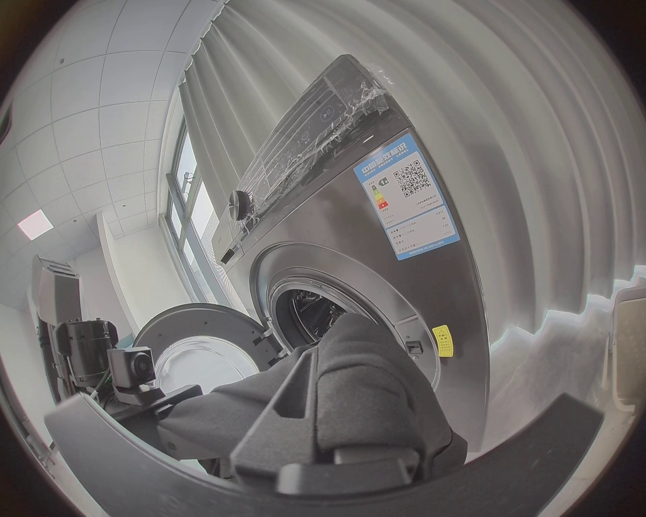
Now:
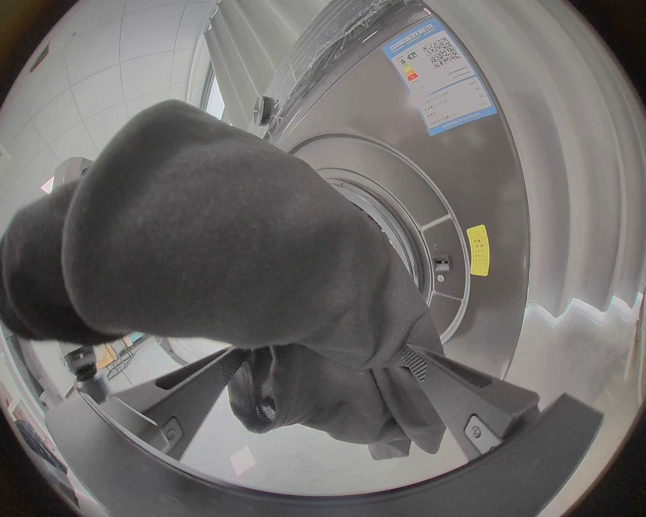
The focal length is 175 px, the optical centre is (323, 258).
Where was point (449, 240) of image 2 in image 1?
[418, 332]
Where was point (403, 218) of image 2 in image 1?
[377, 315]
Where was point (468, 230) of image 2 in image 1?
[434, 329]
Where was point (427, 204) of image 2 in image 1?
[397, 307]
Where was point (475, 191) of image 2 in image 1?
[438, 302]
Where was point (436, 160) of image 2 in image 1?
[403, 278]
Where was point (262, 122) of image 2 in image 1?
[239, 218]
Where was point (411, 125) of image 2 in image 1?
[381, 248]
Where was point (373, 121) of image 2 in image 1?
[346, 240]
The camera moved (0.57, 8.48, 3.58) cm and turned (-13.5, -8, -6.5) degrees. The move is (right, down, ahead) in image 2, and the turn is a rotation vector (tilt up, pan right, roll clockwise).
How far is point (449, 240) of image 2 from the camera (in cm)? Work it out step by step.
Same point in image 1: (418, 332)
Lens distortion: too large to triangulate
Depth by eye ≈ 16.4 cm
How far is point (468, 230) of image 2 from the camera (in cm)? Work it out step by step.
Same point in image 1: (434, 329)
Lens distortion: too large to triangulate
Depth by eye ≈ 14.1 cm
